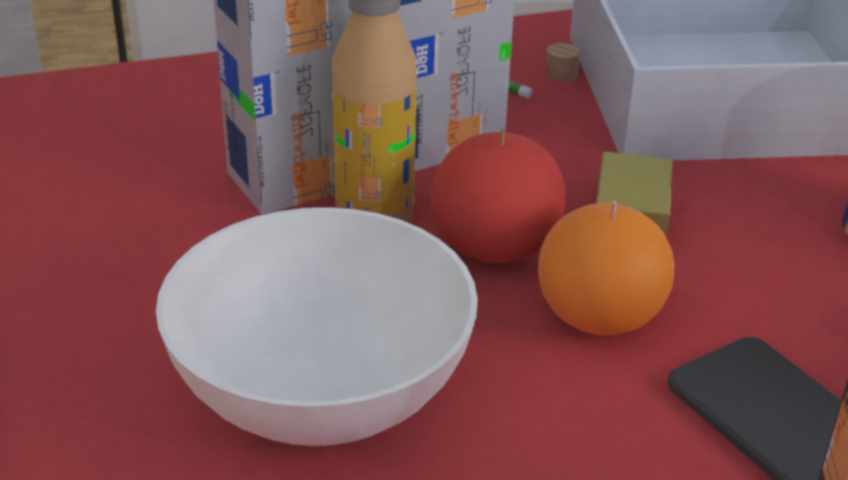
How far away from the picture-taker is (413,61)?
0.728 m

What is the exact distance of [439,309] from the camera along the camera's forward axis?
2.177 ft

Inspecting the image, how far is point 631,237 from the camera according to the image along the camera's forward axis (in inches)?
26.18

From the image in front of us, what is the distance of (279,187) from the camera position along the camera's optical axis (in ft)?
2.584

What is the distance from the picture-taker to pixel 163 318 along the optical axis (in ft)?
1.991

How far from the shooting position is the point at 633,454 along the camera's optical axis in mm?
626

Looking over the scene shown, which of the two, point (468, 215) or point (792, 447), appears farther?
point (468, 215)

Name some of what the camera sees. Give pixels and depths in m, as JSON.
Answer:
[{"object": "cylinder", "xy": [562, 62], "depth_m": 0.940}]

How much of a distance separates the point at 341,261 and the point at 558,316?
0.130 metres

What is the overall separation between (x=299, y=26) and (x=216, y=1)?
6.1 cm

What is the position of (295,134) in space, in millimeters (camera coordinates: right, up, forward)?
(-80, 66, 772)

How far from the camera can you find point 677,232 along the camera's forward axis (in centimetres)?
78.7

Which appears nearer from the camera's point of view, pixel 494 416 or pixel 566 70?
pixel 494 416

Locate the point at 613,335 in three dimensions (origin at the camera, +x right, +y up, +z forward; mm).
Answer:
(108, -54, 702)

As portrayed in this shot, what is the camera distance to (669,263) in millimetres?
676

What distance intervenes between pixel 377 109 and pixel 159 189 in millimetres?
178

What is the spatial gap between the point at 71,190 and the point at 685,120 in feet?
1.357

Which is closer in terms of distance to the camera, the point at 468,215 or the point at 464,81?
the point at 468,215
